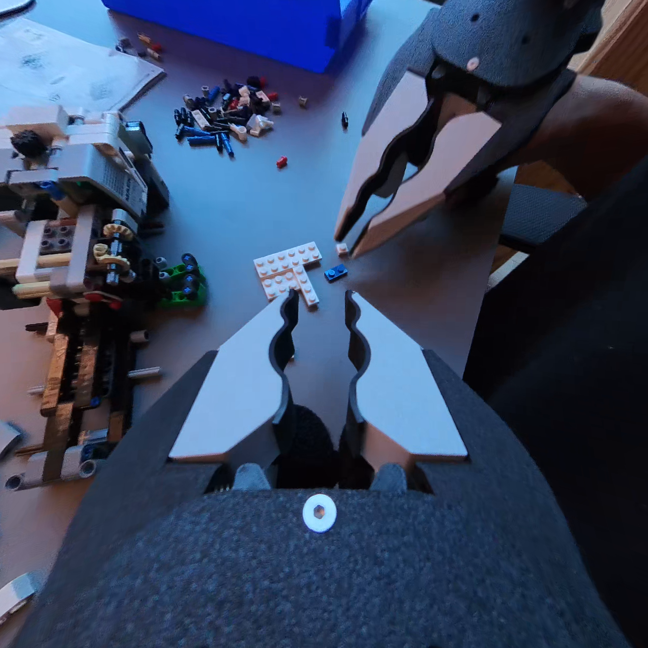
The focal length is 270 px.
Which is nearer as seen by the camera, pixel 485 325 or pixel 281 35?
pixel 485 325

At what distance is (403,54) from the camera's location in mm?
161

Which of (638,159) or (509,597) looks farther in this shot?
(638,159)

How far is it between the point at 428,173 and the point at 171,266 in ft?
0.60

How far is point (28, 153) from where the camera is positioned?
139 millimetres

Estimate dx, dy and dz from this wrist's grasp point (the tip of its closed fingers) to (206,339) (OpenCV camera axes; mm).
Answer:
(-78, 24, 27)

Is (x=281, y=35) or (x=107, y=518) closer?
(x=107, y=518)

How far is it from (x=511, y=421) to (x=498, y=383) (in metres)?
0.03

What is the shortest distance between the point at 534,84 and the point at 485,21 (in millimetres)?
43

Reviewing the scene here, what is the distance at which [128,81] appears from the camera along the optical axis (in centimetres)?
26.4

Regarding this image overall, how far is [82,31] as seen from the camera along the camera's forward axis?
0.962 feet

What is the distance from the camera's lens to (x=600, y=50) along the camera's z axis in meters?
0.44

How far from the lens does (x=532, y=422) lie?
0.510ft

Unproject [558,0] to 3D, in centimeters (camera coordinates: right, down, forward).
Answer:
(11.0, -15.2, 12.8)

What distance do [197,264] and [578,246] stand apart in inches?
10.18

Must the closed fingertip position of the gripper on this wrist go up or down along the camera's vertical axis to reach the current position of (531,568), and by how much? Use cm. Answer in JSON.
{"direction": "down", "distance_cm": 5.4}

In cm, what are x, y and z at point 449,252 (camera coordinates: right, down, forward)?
(10.2, -5.8, 22.0)

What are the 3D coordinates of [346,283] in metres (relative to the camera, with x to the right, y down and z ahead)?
(0.017, -0.030, 0.203)

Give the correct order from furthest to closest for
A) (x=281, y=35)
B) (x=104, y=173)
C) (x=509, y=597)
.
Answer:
(x=281, y=35) → (x=104, y=173) → (x=509, y=597)

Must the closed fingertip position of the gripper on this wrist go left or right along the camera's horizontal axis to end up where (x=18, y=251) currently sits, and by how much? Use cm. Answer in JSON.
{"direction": "left", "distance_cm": 21.6}

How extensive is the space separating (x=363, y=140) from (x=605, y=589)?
25.1 cm

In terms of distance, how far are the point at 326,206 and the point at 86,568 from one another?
235mm

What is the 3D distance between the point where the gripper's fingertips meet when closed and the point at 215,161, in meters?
0.18

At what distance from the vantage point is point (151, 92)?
0.869 ft

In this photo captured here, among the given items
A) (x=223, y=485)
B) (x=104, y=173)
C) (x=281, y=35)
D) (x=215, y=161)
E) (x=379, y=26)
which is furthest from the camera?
(x=379, y=26)

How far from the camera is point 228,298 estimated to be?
0.19 metres

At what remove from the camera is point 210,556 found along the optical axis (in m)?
0.04
